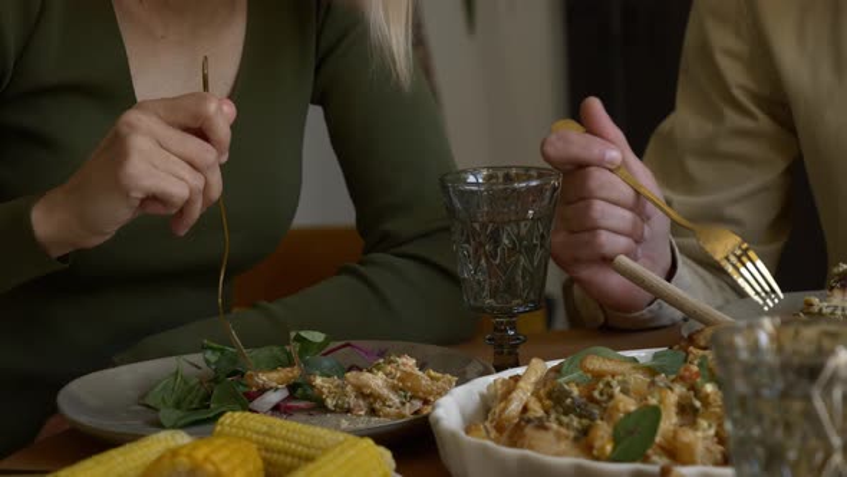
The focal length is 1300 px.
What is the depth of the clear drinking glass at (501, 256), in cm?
115.7
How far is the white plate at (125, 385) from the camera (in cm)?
113.6
